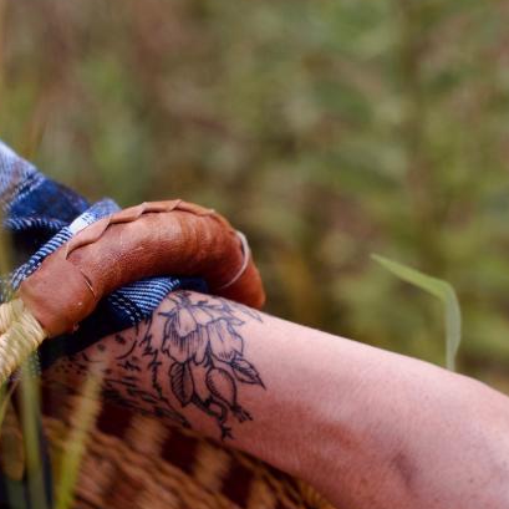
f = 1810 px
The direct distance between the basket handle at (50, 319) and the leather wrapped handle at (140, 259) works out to 2.3 inches.
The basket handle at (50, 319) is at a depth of 32.2 inches.
